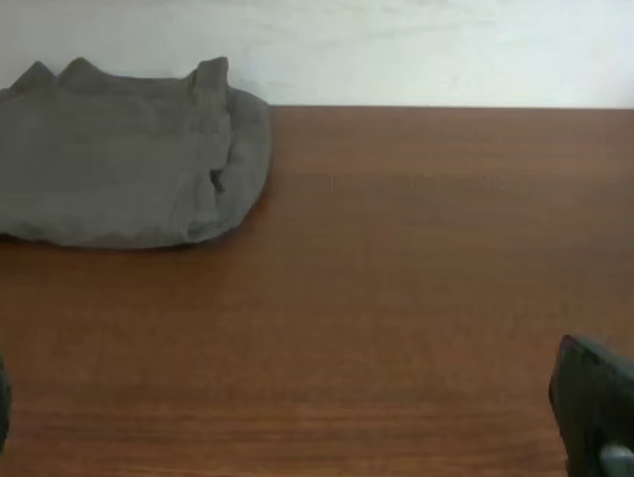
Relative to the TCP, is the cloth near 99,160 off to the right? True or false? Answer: False
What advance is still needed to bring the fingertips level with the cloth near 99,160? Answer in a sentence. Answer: For the fingertips to be even with the cloth near 99,160, the arm must advance 35.3 centimetres.
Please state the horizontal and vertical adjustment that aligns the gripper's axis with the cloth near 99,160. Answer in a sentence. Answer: The in-plane displacement from the gripper axis to the cloth near 99,160 amounts to 15.5 centimetres to the left and 12.8 centimetres down.
